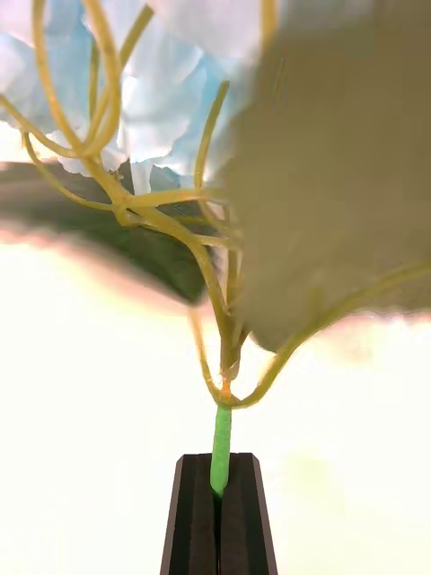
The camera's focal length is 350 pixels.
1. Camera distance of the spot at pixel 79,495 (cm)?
17.0 cm
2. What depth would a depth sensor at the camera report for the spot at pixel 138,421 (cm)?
16.0 cm
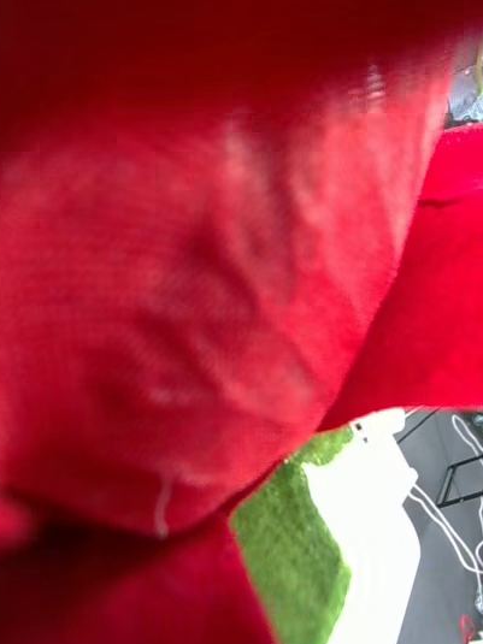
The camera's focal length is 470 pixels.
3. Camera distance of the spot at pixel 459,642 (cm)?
224.3 cm
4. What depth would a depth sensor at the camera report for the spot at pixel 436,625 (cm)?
217.4 cm
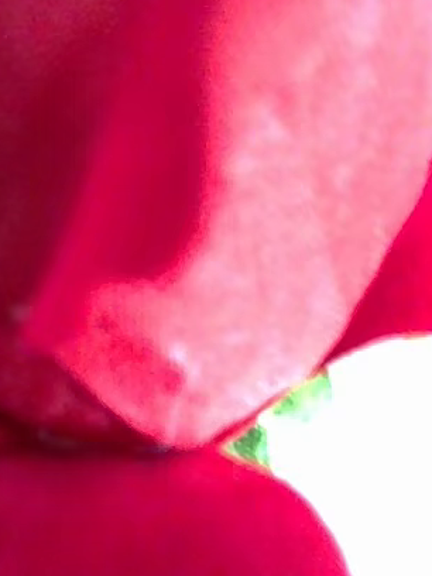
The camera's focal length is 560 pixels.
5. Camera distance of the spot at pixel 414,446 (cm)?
17.9 cm
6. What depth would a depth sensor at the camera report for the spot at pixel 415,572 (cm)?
20.1 cm
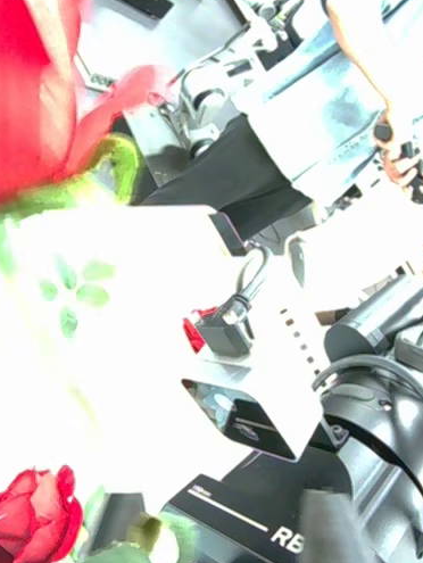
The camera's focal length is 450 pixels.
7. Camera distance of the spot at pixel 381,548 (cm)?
16.9 cm
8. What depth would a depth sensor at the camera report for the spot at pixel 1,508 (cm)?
34.8 cm
